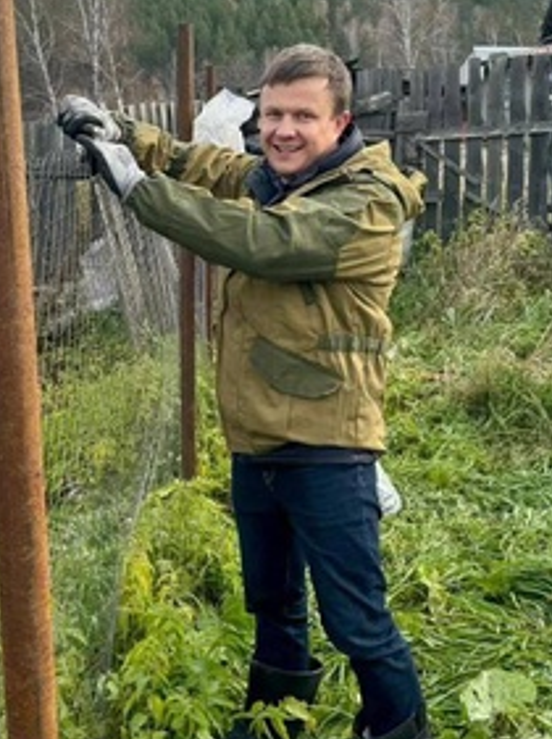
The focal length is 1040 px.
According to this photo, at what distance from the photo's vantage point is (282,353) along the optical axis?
7.78 ft

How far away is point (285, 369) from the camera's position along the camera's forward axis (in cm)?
237

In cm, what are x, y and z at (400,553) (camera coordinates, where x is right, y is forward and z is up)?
(48, 412, -71)

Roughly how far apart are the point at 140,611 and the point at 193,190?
1548mm

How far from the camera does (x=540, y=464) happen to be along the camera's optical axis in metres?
5.28

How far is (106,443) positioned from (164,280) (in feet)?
6.47

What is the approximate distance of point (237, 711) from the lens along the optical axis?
2957 mm

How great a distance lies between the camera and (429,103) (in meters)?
9.77

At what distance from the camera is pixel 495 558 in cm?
409

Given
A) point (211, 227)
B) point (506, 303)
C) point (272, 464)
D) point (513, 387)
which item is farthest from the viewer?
point (506, 303)

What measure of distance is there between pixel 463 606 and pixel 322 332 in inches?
66.6

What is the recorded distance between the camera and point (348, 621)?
8.02 ft

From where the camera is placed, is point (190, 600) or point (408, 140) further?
point (408, 140)

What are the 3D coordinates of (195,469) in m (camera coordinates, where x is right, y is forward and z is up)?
(-0.35, 4.53, -0.43)

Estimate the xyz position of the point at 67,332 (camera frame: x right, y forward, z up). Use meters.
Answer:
(-0.60, 2.95, 0.11)

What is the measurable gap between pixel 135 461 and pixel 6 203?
276 centimetres

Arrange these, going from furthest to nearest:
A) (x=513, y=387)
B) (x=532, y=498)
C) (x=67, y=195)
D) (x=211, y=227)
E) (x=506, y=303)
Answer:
(x=506, y=303) → (x=513, y=387) → (x=532, y=498) → (x=67, y=195) → (x=211, y=227)

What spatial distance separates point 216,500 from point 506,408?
207 cm

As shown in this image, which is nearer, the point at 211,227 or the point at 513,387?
the point at 211,227

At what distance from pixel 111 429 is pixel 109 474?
0.17 metres

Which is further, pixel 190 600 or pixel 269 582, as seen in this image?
pixel 190 600

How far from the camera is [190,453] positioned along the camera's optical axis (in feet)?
14.6

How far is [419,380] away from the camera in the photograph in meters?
6.65
